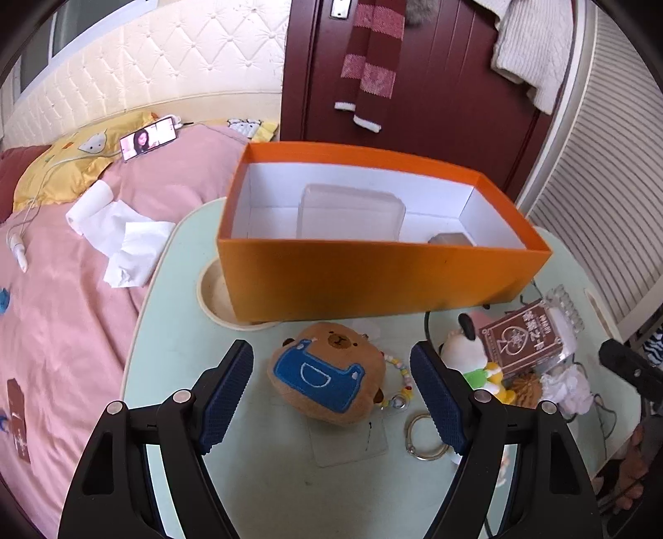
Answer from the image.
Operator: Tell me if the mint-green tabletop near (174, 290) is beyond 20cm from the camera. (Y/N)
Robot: N.
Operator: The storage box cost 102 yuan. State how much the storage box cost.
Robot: 102 yuan
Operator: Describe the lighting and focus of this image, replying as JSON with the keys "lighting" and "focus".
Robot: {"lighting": "bright and fairly even", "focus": "mostly sharp"}
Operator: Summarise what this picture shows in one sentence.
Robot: A black two-fingered gripper is held over a pale green table with an open box, a plush toy and various trinkets, beside a bed with pink bedding and a dark red door.
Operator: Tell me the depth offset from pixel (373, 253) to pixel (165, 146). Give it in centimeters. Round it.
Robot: 36cm.
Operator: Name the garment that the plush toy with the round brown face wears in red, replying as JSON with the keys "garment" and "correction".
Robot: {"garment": "overalls", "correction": "The overalls are blue, not red."}
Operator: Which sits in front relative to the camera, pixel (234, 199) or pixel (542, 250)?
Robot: Pixel (234, 199).
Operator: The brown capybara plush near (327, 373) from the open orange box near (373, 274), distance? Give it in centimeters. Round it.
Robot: 6cm.
